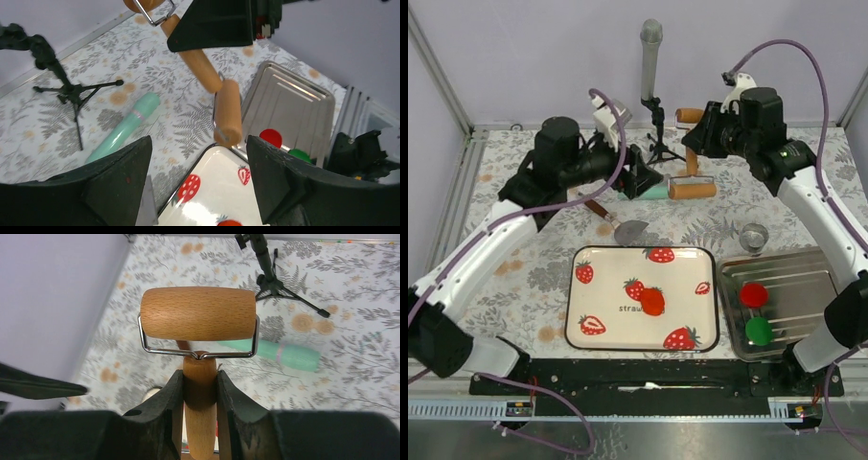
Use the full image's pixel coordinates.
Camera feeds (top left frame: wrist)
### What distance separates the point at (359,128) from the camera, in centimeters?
Roughly 61.2 cm from the viewpoint.

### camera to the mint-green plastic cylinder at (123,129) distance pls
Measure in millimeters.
I'd estimate 432 mm.

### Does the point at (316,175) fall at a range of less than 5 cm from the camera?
no

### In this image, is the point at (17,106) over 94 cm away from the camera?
no

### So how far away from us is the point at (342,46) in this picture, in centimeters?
About 62.1 cm from the camera.

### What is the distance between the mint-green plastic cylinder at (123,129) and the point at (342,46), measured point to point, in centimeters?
Straight line: 67.6 cm.

